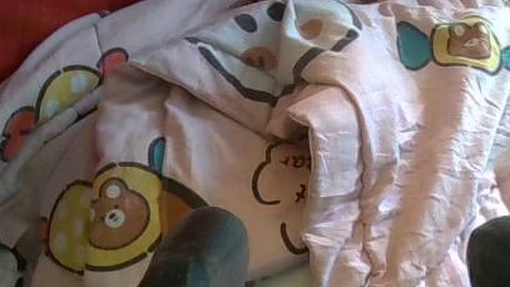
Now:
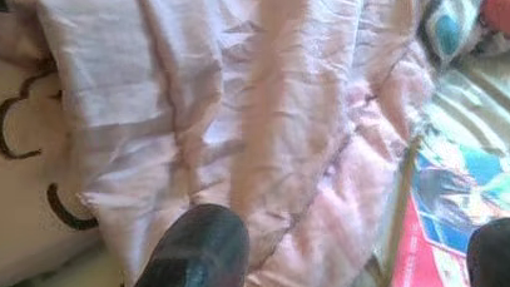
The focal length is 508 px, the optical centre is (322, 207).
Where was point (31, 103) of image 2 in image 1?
[274, 167]
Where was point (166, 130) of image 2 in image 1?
[355, 198]
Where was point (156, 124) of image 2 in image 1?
[351, 195]
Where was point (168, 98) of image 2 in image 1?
[361, 179]
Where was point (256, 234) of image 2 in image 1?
[403, 277]
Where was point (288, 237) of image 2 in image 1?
[423, 282]
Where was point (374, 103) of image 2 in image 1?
[496, 190]
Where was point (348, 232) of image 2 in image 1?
[464, 286]
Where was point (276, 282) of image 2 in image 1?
out of view
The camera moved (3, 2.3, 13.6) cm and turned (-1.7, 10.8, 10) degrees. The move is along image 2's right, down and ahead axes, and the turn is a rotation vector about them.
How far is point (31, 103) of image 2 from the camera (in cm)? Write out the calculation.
In image 1: (274, 167)
Lens distortion: small
Without the rotation = (274, 167) rotated by (1.7, -10.8, -10) degrees = (167, 168)
Parallax in x = 167 - 31 = 136 px
Pixels from centre = 167 - 322 = -155 px
Depth = (focal length * move right - pixels from centre * move ahead) / parallax = (508 * 3 - (-155) * 13.6) / 136 = (1524 - (-2108)) / 136 = 3632 / 136 = 26.7 cm
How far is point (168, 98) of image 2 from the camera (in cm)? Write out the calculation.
In image 1: (361, 179)
Lens distortion: small
Without the rotation = (361, 179) rotated by (1.7, -10.8, -10) degrees = (259, 166)
Parallax in x = 259 - 168 = 91 px
Pixels from centre = 259 - 322 = -63 px
Depth = (focal length * move right - pixels from centre * move ahead) / parallax = (508 * 3 - (-63) * 13.6) / 91 = (1524 - (-856.8)) / 91 = 2380.8 / 91 = 26.2 cm
